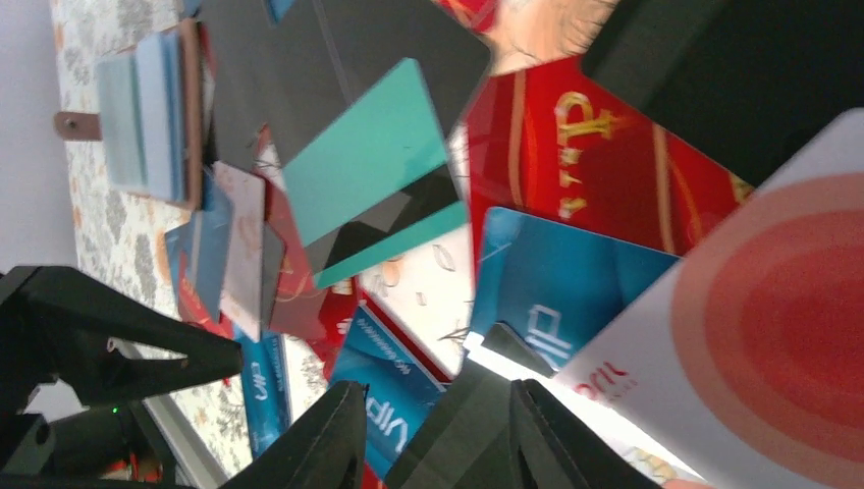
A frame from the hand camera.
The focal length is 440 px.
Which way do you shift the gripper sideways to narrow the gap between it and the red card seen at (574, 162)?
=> Right
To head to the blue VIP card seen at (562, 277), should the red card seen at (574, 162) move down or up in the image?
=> Down
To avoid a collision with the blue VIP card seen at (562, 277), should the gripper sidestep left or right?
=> Left
